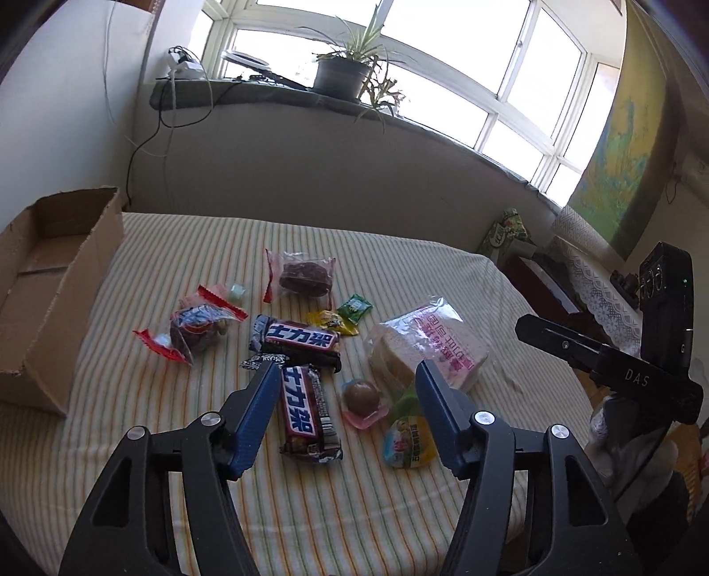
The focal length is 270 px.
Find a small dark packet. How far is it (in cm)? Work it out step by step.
Location: (306, 344)
Endpoints: (251, 334), (339, 355)
Size in pixels = sqrt((339 - 251)**2 + (355 - 334)**2) = 90 px
Actual size ~ 7.2 cm
Depth = focal length * actual size / size in pixels = 270 * 7.2 / 90 = 21.6 cm
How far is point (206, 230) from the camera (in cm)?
30.6
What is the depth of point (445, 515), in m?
0.14
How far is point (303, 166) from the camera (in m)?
0.61
